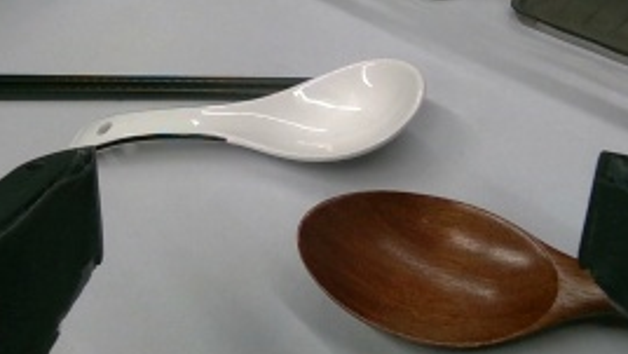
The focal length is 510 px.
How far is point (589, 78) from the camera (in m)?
0.180
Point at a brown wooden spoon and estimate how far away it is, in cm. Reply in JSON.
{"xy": [432, 268], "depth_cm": 13.1}
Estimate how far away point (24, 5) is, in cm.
29.1
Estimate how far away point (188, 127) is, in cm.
17.8
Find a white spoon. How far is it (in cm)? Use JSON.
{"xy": [324, 120], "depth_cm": 17.3}
